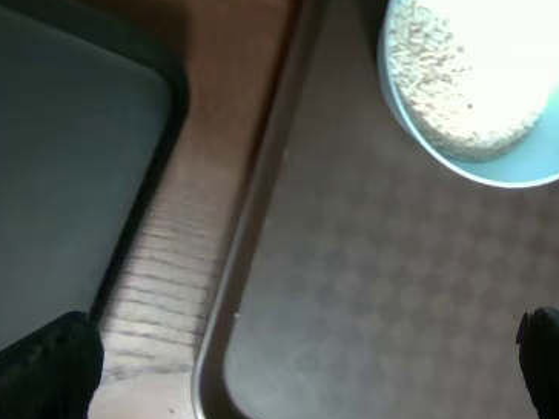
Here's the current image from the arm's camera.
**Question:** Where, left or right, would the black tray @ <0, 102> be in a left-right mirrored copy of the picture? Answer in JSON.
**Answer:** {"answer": "right"}

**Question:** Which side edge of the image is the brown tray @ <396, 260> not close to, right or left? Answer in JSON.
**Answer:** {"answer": "left"}

